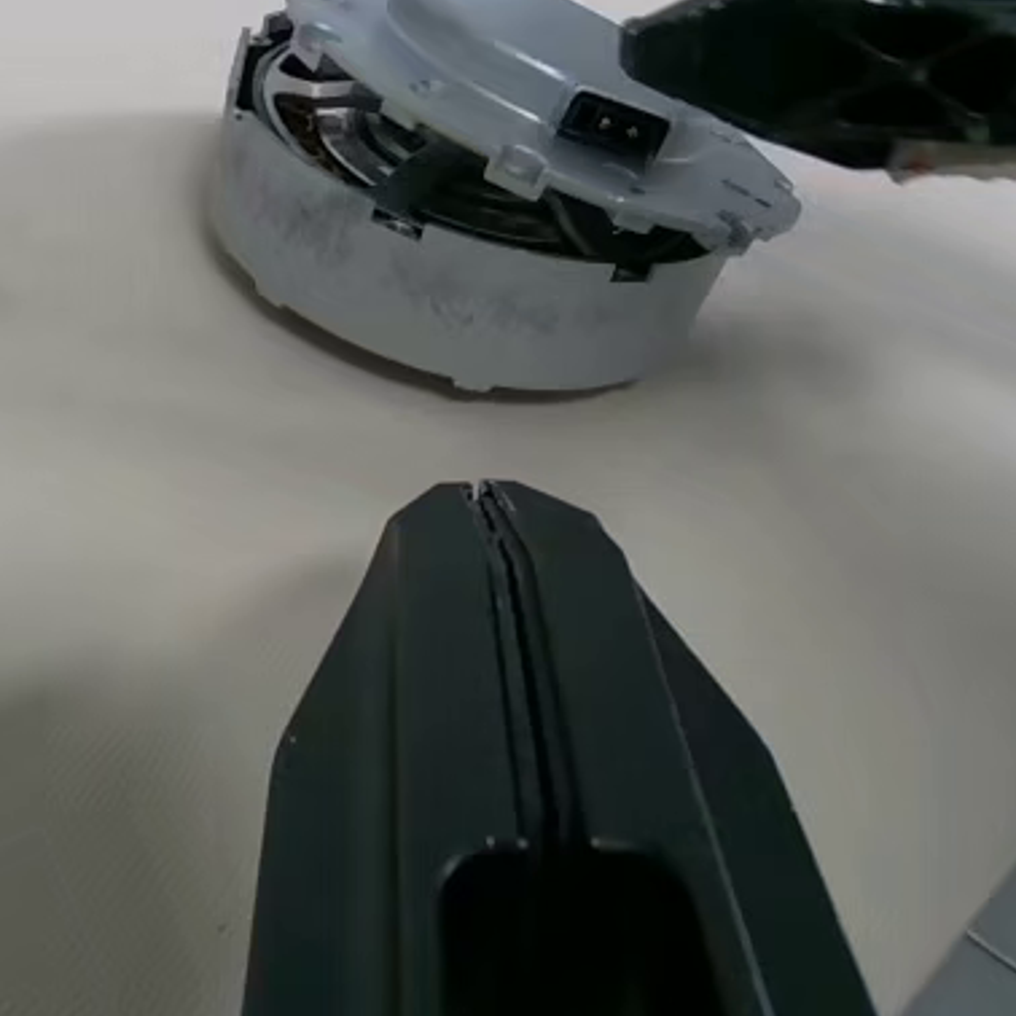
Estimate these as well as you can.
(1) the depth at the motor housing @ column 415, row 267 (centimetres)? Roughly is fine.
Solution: 16 centimetres or so.
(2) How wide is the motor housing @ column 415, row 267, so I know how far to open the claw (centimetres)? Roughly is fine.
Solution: Close to 8 centimetres.
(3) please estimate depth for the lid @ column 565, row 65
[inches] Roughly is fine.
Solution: 6 inches from the camera.
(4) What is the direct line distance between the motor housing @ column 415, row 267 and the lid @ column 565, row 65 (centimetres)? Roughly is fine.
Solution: Looks like 4 centimetres.
